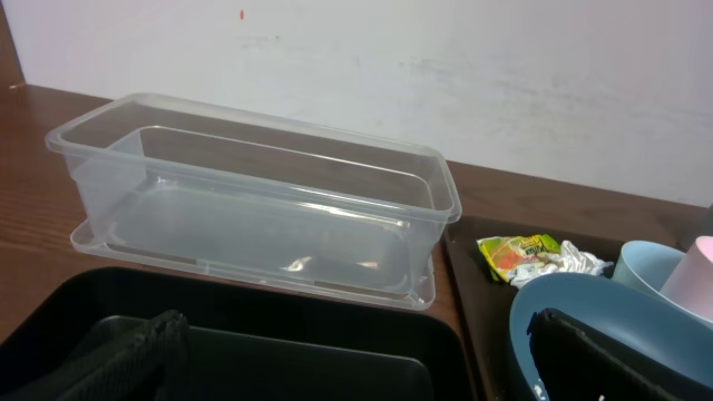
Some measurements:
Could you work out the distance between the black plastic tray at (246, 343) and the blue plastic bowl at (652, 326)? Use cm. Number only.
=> 34.1
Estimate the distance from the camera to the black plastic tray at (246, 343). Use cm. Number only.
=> 26.2
